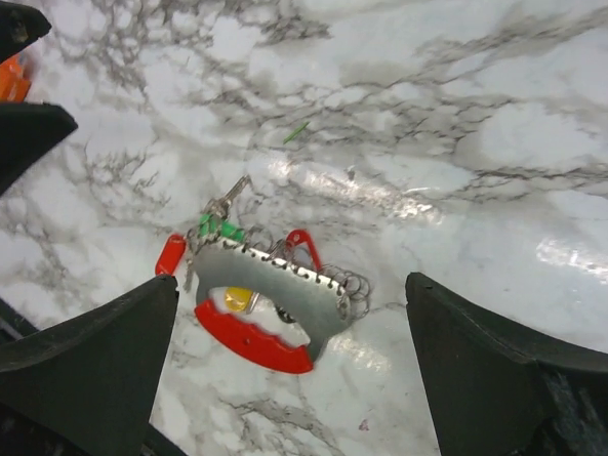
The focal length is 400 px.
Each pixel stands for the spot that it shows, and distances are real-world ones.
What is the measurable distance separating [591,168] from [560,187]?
1.9 cm

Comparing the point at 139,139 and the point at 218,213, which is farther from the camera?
the point at 139,139

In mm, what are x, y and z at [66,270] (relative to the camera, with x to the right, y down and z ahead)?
(-263, 47, 442)

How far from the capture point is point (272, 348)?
1.039 ft

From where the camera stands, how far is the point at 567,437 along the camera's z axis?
5.9cm

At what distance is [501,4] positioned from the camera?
27.3cm

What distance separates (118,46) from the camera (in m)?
0.440

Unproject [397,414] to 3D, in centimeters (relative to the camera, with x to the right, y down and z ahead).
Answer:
(6.4, 12.9, 27.6)

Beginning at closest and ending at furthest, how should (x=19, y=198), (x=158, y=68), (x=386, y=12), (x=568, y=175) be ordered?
1. (x=568, y=175)
2. (x=386, y=12)
3. (x=158, y=68)
4. (x=19, y=198)

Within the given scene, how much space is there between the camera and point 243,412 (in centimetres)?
32.8

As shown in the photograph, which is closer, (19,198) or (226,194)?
(226,194)

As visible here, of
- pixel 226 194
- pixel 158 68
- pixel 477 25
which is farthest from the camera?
pixel 158 68

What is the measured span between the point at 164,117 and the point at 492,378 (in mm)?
391

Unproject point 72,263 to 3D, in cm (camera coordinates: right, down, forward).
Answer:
(-25.4, 3.9, 43.9)

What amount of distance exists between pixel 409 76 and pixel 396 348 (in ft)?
0.648

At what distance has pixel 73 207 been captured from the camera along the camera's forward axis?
44.7 cm

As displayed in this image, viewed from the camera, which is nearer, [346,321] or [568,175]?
[568,175]

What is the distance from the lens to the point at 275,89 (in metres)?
0.346

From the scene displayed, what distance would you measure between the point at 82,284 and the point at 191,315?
0.152 metres

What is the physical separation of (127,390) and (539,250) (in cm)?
24.3

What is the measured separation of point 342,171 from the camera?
1.022 ft

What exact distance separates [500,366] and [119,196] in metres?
0.414

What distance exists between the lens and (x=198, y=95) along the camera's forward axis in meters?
0.383
